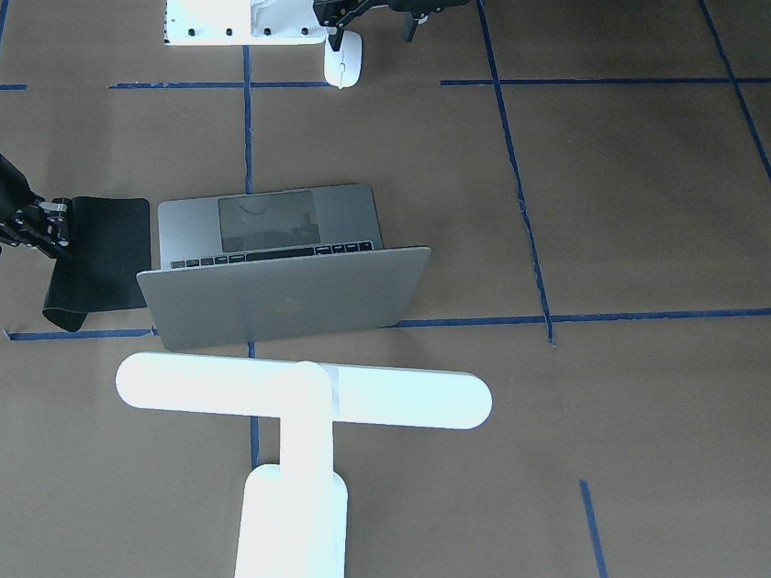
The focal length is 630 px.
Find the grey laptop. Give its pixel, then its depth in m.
(305, 264), 0.655 m
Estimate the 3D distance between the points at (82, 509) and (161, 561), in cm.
11.0
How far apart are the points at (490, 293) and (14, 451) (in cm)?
64.5
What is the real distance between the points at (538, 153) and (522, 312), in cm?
26.4
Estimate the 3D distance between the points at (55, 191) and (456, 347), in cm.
60.1
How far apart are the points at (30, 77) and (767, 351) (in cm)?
112.7
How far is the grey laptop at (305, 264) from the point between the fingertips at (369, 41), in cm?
29.0
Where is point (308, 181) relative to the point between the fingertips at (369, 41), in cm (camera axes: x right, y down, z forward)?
-6.8, 14.5, 17.8
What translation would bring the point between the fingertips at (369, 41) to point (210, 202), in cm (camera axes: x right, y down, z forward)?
-20.8, 17.8, 15.0
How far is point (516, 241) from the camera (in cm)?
91.0
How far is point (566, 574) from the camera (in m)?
0.725
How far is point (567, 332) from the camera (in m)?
0.850
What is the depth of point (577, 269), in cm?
89.0
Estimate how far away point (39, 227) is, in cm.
75.2
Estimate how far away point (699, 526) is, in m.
0.757
